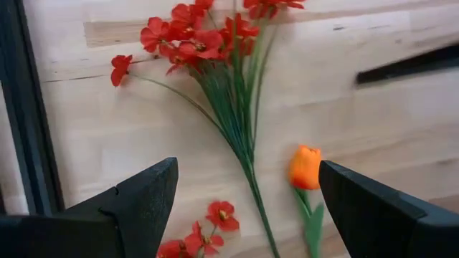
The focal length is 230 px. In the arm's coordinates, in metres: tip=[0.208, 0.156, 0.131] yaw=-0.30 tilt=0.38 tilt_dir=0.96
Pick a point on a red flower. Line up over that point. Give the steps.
Red flower: at (220, 210)
Where the gripper would land: (224, 150)
Error right in the picture ~ -0.005 m
Error up in the picture ~ -0.063 m
Picture right, in the arm's axes = (cos(yaw), sin(yaw)) = (cos(-0.30), sin(-0.30)) = (0.955, -0.296)
Picture up, in the arm's axes = (-sin(yaw), cos(yaw)) = (0.296, 0.955)
Move = error right * picture right + error up * picture up = -0.005 * (0.955, -0.296) + (-0.063) * (0.296, 0.955) = (-0.023, -0.059) m
Goal = tip + move = (0.208, 0.156) + (-0.023, -0.059) = (0.185, 0.097) m
Length of the move = sqrt((-0.023)**2 + (-0.059)**2) = 0.063 m
Lined up before moving (within 0.02 m)? 0.063 >= 0.02, so no
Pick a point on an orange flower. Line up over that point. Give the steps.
Orange flower: at (305, 163)
Where the gripper would land: (224, 150)
Error right in the picture ~ 0.076 m
Error up in the picture ~ -0.011 m
Picture right, in the arm's axes = (cos(yaw), sin(yaw)) = (cos(-0.30), sin(-0.30)) = (0.955, -0.296)
Picture up, in the arm's axes = (-sin(yaw), cos(yaw)) = (0.296, 0.955)
Move = error right * picture right + error up * picture up = 0.076 * (0.955, -0.296) + (-0.011) * (0.296, 0.955) = (0.069, -0.033) m
Goal = tip + move = (0.208, 0.156) + (0.069, -0.033) = (0.277, 0.123) m
Length of the move = sqrt(0.069**2 + (-0.033)**2) = 0.076 m
Lined up before moving (within 0.02 m)? 0.076 >= 0.02, so no
